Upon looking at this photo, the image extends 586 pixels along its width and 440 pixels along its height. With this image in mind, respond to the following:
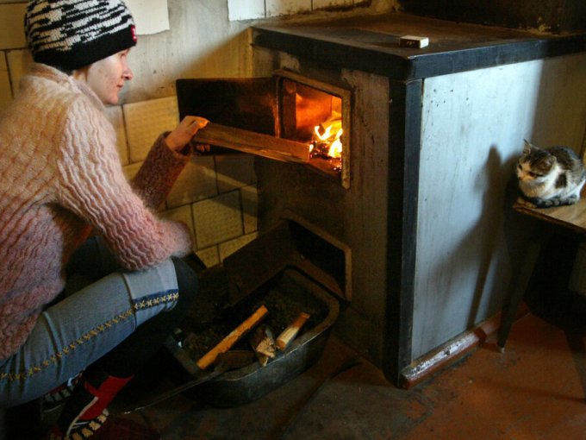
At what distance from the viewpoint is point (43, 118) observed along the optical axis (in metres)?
1.15

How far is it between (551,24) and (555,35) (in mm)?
44

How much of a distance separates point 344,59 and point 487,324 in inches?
44.9

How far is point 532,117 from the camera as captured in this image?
172 centimetres

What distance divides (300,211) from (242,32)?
0.70 m

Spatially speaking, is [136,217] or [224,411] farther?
[224,411]

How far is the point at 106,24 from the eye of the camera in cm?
128

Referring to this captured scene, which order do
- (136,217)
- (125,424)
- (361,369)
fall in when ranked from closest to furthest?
1. (136,217)
2. (125,424)
3. (361,369)

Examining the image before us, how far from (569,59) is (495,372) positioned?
1.08m

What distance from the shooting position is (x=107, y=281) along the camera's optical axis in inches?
53.2

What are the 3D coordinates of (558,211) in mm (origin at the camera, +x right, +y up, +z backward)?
(807, 25, -1606)

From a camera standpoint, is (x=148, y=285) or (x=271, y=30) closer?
(x=148, y=285)

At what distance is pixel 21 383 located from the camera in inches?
48.3

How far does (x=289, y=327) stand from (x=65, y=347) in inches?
30.4

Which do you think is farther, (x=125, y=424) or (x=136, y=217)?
(x=125, y=424)

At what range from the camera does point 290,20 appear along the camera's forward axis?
2.07 metres

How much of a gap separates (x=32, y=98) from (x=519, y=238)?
163 centimetres

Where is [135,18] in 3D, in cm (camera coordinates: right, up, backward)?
(-51, 66, -175)

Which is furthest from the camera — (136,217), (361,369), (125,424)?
(361,369)

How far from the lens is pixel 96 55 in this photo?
128 centimetres

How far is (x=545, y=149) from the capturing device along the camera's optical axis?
166 centimetres

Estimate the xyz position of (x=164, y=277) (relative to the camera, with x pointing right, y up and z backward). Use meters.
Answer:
(-0.34, -0.15, -1.41)

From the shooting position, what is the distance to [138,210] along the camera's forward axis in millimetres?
1302
